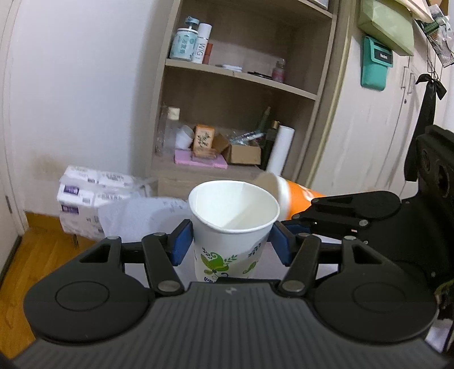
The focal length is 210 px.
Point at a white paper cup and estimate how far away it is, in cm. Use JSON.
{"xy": [234, 214], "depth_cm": 17.3}
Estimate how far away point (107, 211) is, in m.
0.278
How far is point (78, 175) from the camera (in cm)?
62.2
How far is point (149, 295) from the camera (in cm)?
5.4
